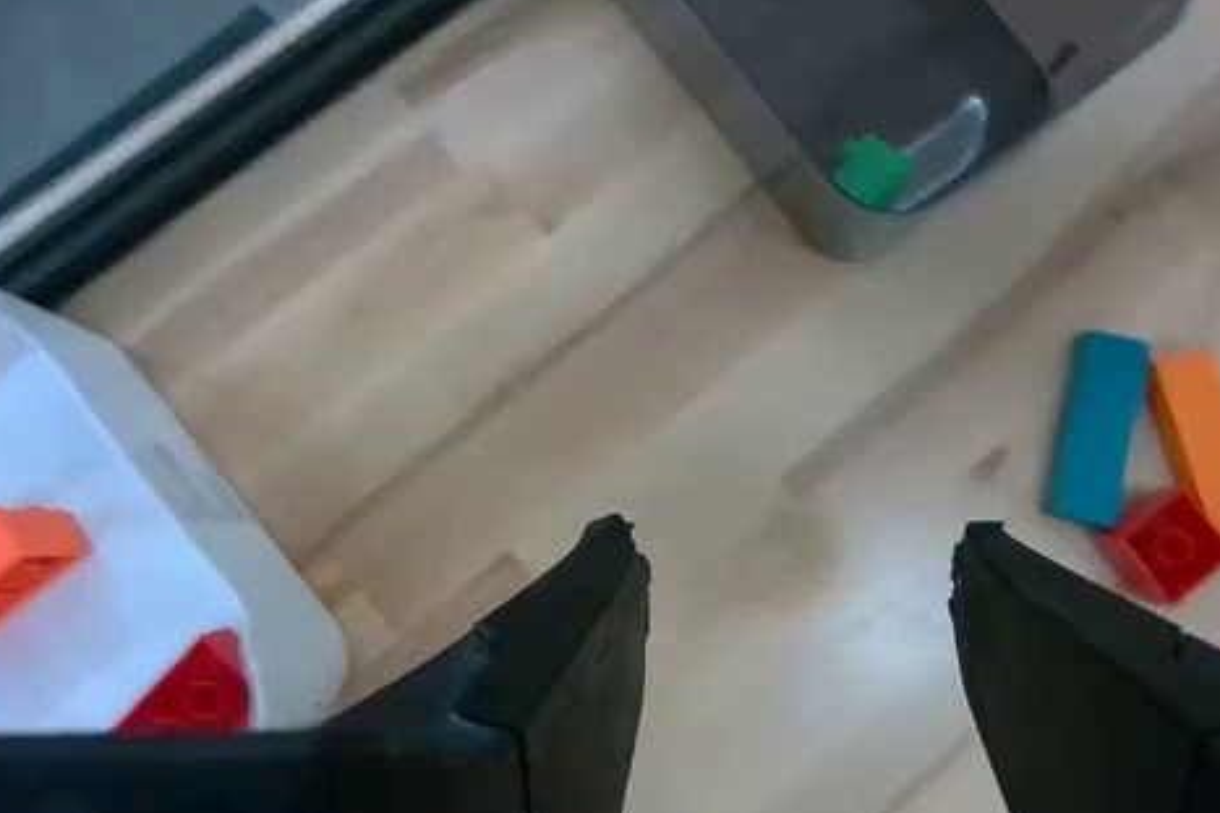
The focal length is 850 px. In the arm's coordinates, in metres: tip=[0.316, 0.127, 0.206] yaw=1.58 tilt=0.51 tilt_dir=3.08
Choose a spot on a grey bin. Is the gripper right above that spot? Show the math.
Grey bin: at (879, 50)
Spot straight below the gripper: (732, 554)
Gap right in the picture ≈ 0.062 m
Gap up in the picture ≈ 0.203 m
Picture right, in the arm's axes = (cos(yaw), sin(yaw)) = (cos(1.58), sin(1.58)) = (-0.009, 1.000)
Picture up, in the arm's axes = (-sin(yaw), cos(yaw)) = (-1.000, -0.009)
Move = gap right * picture right + gap up * picture up = 0.062 * (-0.009, 1.000) + 0.203 * (-1.000, -0.009) = (-0.204, 0.060) m
New position = tip + move = (0.316, 0.127) + (-0.204, 0.060) = (0.112, 0.187) m
Length of the move = sqrt((-0.204)^2 + 0.060^2) = 0.213 m
Lined up (within 0.02 m)? 0.213 >= 0.02, so no
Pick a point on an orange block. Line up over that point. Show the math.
Orange block: at (1208, 456)
Spot straight below the gripper: (732, 554)
Gap right in the picture ≈ 0.178 m
Gap up in the picture ≈ 0.035 m
Picture right, in the arm's axes = (cos(yaw), sin(yaw)) = (cos(1.58), sin(1.58)) = (-0.009, 1.000)
Picture up, in the arm's axes = (-sin(yaw), cos(yaw)) = (-1.000, -0.009)
Move = gap right * picture right + gap up * picture up = 0.178 * (-0.009, 1.000) + 0.035 * (-1.000, -0.009) = (-0.037, 0.178) m
New position = tip + move = (0.316, 0.127) + (-0.037, 0.178) = (0.279, 0.305) m
Length of the move = sqrt((-0.037)^2 + 0.178^2) = 0.182 m
Already lined up (within 0.02 m)? 0.182 >= 0.02, so no
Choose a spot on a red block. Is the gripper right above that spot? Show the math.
Red block: at (1169, 550)
Spot straight below the gripper: (732, 554)
Gap right in the picture ≈ 0.159 m
Gap up in the picture ≈ 0.001 m
Picture right, in the arm's axes = (cos(yaw), sin(yaw)) = (cos(1.58), sin(1.58)) = (-0.009, 1.000)
Picture up, in the arm's axes = (-sin(yaw), cos(yaw)) = (-1.000, -0.009)
Move = gap right * picture right + gap up * picture up = 0.159 * (-0.009, 1.000) + 0.001 * (-1.000, -0.009) = (-0.002, 0.159) m
New position = tip + move = (0.316, 0.127) + (-0.002, 0.159) = (0.314, 0.286) m
Length of the move = sqrt((-0.002)^2 + 0.159^2) = 0.159 m
Lined up (within 0.02 m)? 0.159 >= 0.02, so no
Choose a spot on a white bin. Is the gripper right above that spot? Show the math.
White bin: at (30, 424)
Spot straight below the gripper: (732, 554)
Gap right in the picture ≈ -0.267 m
Gap up in the picture ≈ 0.049 m
Picture right, in the arm's axes = (cos(yaw), sin(yaw)) = (cos(1.58), sin(1.58)) = (-0.009, 1.000)
Picture up, in the arm's axes = (-sin(yaw), cos(yaw)) = (-1.000, -0.009)
Move = gap right * picture right + gap up * picture up = -0.267 * (-0.009, 1.000) + 0.049 * (-1.000, -0.009) = (-0.047, -0.267) m
New position = tip + move = (0.316, 0.127) + (-0.047, -0.267) = (0.269, -0.140) m
Length of the move = sqrt((-0.047)^2 + (-0.267)^2) = 0.271 m
Lined up (within 0.02 m)? 0.271 >= 0.02, so no
